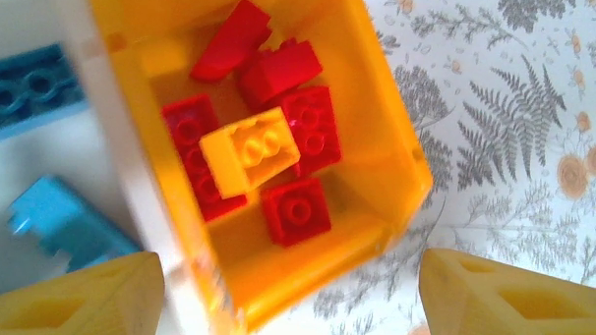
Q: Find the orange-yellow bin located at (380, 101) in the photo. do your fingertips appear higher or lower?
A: lower
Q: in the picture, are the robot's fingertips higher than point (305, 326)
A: yes
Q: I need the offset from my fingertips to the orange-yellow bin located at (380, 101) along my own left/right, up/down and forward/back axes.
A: 4.5 cm right; 0.1 cm up; 10.6 cm forward
